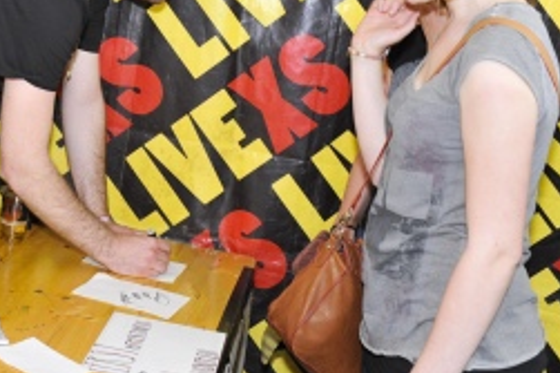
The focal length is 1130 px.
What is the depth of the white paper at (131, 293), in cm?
228.3
